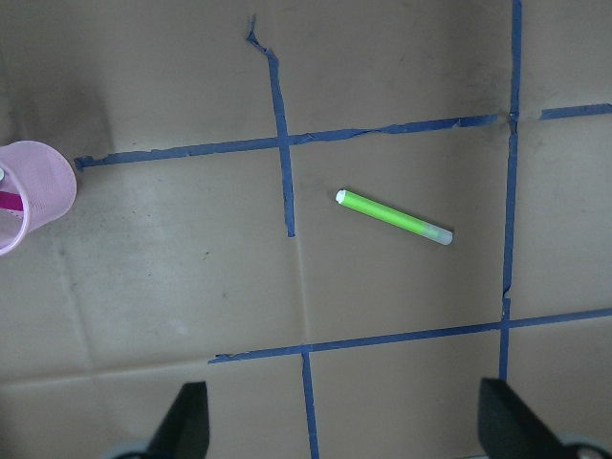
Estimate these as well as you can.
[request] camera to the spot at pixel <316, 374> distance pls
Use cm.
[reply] 52.6 cm
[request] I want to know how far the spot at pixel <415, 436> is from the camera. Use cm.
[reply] 56.0 cm
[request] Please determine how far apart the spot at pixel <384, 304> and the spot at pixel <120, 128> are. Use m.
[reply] 0.337 m
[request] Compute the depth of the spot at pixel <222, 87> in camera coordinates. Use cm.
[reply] 42.9 cm
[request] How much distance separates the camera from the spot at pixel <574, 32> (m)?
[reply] 0.434 m
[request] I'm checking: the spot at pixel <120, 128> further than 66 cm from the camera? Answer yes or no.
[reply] No
